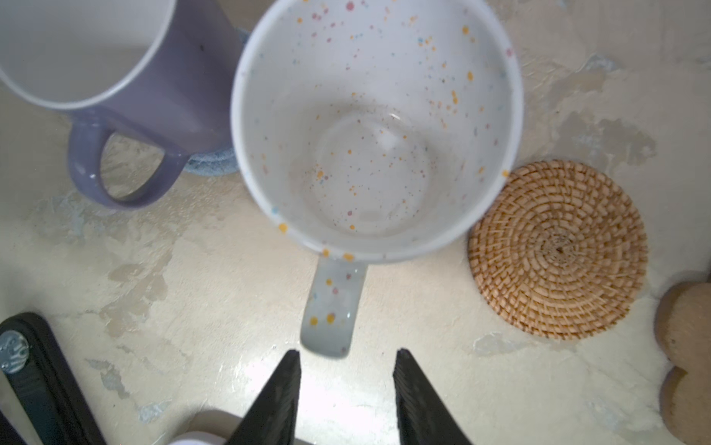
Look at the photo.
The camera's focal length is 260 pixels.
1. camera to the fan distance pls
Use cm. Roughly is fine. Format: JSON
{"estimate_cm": null}
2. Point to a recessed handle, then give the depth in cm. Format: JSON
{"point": null, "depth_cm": null}
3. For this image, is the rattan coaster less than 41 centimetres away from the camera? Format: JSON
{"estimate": true}
